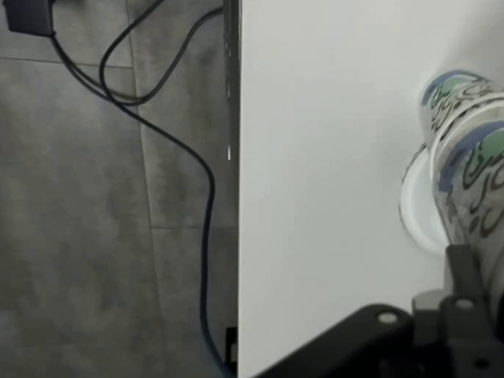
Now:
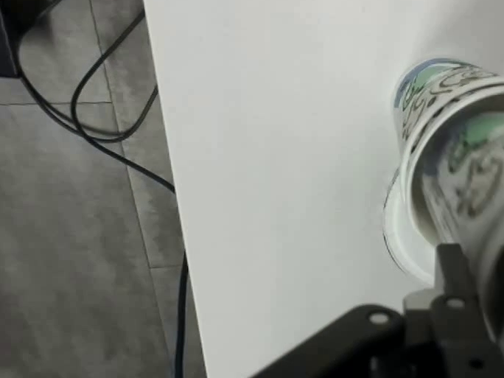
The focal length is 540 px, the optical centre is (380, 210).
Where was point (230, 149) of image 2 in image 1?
[289, 126]
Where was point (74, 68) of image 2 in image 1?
[101, 33]
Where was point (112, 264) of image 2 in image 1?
[116, 221]
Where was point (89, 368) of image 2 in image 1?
[83, 319]
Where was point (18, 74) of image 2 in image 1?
[51, 34]
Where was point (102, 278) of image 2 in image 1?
[105, 234]
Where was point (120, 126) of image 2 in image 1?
[138, 91]
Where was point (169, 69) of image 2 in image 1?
[253, 59]
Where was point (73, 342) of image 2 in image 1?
[70, 292]
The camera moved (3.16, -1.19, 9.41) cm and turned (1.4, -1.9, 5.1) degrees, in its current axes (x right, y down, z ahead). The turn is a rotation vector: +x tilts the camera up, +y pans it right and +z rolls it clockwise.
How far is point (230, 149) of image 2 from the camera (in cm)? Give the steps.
Match in image 1: (289, 126)
Lens distortion: small
With the camera's turn undone = (289, 126) rotated by (-1.4, 1.9, -5.1) degrees = (301, 147)
Shift in x = 301 − 230 = 71 px
Pixels from centre = 301 − 380 = -79 px
Depth = (focal length × move right − pixels from centre × move ahead) ÷ shift = (540 × 3.16 − (-79) × 9.41) ÷ 71 = (1706.4 − (-743.39)) ÷ 71 = 2449.79 ÷ 71 = 34.5 cm
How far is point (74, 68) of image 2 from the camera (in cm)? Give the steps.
Match in image 1: (101, 33)
Lens distortion: small
With the camera's turn undone = (101, 33) rotated by (-1.4, 1.9, -5.1) degrees = (112, 74)
Shift in x = 112 − 74 = 38 px
Pixels from centre = 112 − 380 = -268 px
Depth = (focal length × move right − pixels from centre × move ahead) ÷ shift = (540 × 3.16 − (-268) × 9.41) ÷ 38 = (1706.4 − (-2521.88)) ÷ 38 = 4228.28 ÷ 38 = 111.3 cm
